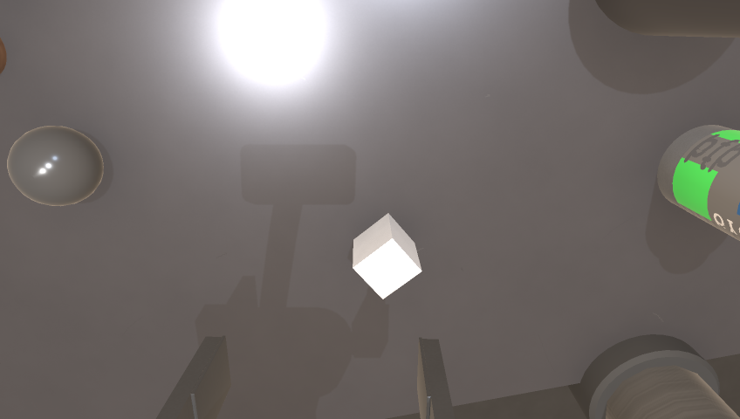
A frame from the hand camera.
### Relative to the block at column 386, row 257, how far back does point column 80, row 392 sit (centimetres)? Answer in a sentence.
My estimate is 7.6 centimeters.

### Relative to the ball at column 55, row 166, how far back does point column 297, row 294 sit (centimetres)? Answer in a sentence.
My estimate is 7.5 centimeters.

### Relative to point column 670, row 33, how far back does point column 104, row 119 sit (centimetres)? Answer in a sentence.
My estimate is 3.9 centimeters.

